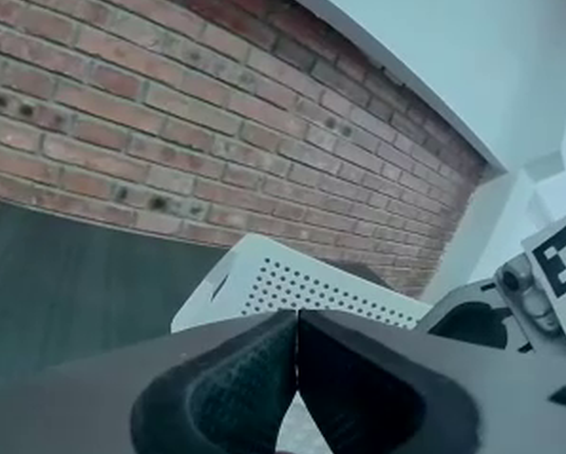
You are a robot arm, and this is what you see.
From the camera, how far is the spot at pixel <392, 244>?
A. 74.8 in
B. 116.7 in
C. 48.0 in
C
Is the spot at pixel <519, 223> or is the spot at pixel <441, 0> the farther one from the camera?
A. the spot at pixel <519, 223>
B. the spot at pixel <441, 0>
A
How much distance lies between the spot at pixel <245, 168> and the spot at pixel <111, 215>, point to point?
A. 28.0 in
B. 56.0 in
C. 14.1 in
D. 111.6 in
C
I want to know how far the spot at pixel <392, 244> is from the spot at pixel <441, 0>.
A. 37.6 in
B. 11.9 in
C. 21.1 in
A
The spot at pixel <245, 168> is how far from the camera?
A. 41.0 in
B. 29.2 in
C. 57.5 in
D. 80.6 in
B
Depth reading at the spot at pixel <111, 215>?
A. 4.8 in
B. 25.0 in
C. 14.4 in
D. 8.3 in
B
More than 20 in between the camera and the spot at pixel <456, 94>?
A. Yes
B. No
A
